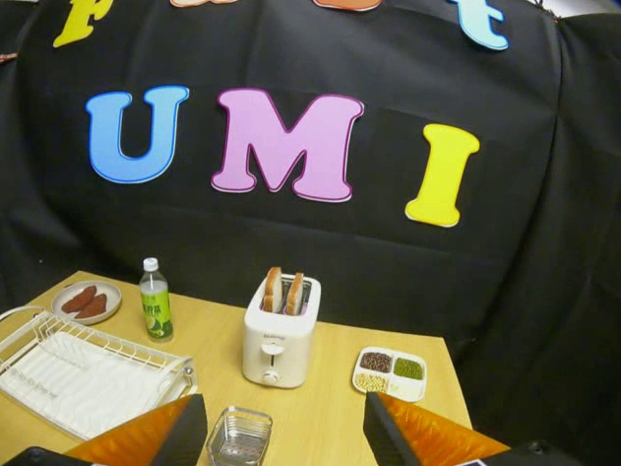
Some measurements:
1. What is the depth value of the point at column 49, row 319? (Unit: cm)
52.7 centimeters
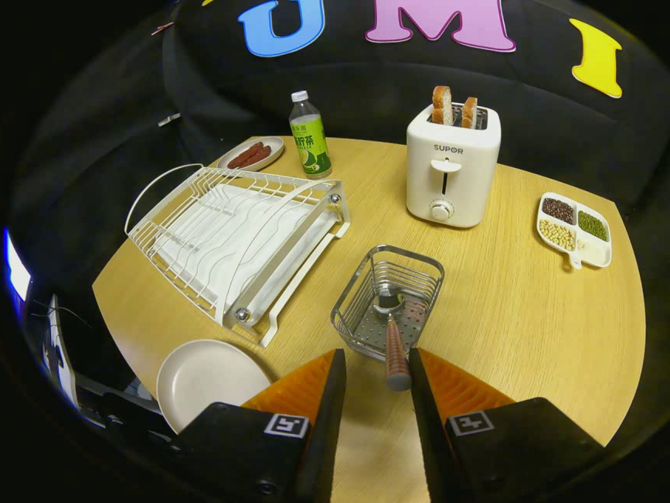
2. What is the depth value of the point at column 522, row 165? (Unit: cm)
47.7 centimeters
